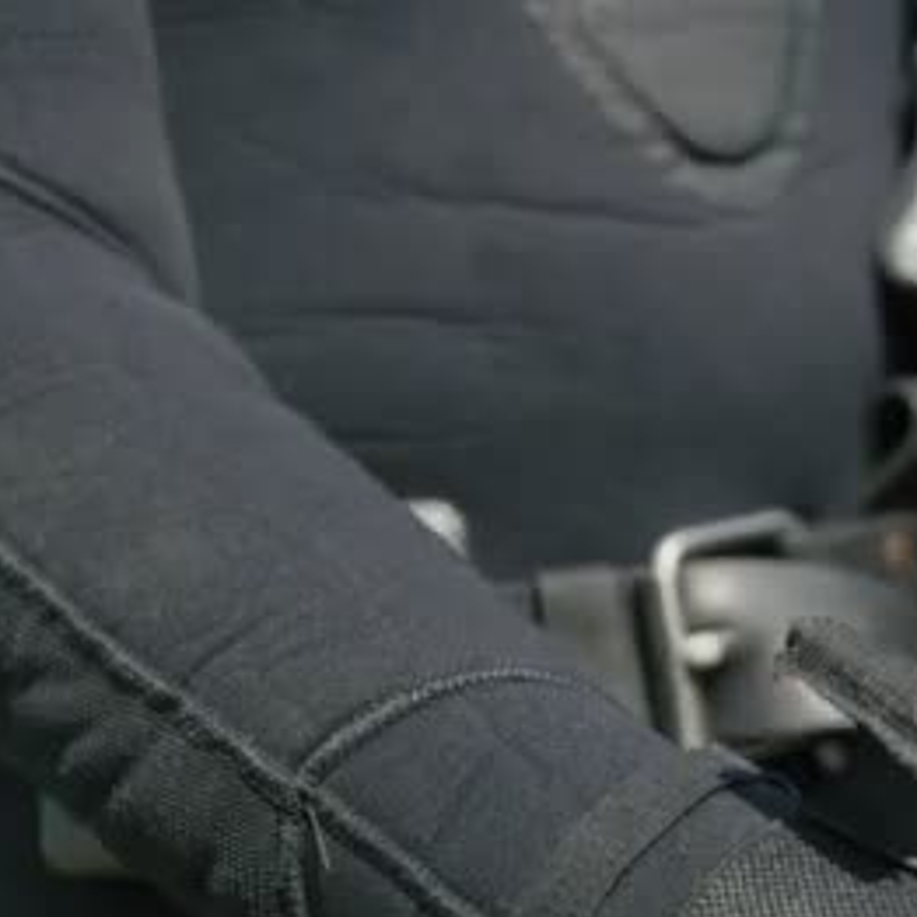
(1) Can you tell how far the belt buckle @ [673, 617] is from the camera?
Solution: 113.4 cm
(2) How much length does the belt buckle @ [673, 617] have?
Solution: 6.5 cm
